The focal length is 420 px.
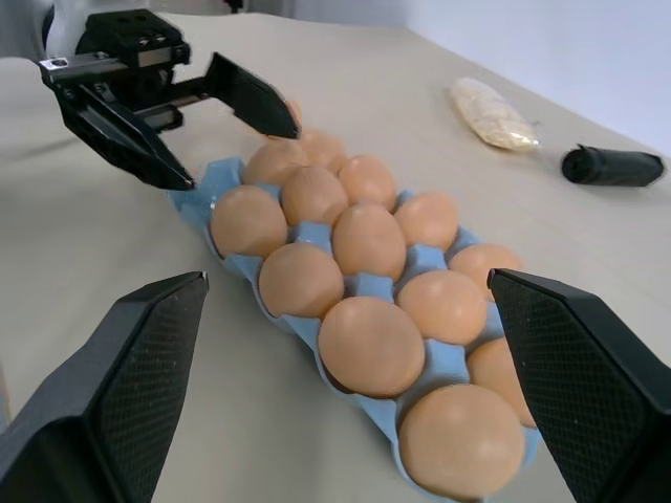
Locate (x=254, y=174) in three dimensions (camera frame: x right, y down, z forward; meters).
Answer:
(-0.050, -0.049, 0.270)

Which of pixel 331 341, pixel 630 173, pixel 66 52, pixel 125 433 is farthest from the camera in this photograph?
pixel 630 173

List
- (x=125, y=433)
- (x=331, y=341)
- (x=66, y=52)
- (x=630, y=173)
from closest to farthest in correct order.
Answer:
(x=125, y=433) < (x=331, y=341) < (x=66, y=52) < (x=630, y=173)

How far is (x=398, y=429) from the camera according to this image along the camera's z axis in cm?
16.9

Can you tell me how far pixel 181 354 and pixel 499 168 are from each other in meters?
0.426

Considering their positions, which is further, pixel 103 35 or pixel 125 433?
pixel 103 35

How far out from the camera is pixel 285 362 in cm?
21.0

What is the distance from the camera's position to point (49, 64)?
0.589ft

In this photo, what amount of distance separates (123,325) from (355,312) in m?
0.120

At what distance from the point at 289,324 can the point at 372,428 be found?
61 millimetres

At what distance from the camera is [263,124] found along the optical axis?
0.247m

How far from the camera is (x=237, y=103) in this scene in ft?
0.822

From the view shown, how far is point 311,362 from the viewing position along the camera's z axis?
0.697ft

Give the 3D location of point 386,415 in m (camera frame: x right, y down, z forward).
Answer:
(0.021, 0.065, 0.162)

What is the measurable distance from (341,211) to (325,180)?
0.069ft

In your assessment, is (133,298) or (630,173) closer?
(133,298)

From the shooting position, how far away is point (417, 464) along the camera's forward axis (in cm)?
15.9

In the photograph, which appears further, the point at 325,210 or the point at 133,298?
the point at 325,210

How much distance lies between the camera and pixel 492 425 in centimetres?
16.2

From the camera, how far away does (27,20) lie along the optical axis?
22.1 cm

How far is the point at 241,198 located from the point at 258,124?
56 mm

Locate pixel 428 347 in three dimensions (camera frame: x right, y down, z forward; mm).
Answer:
(44, 45, 191)

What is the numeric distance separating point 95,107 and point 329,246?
5.07 inches
